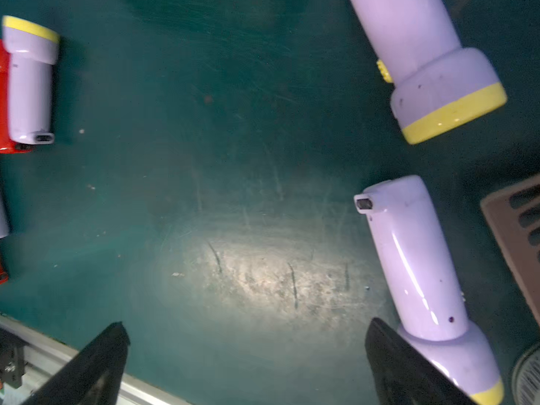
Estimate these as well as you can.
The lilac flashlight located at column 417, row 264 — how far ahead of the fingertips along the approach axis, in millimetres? 53 mm
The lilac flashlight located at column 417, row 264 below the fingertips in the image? no
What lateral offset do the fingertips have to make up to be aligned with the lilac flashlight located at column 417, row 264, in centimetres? right: 9.9 cm
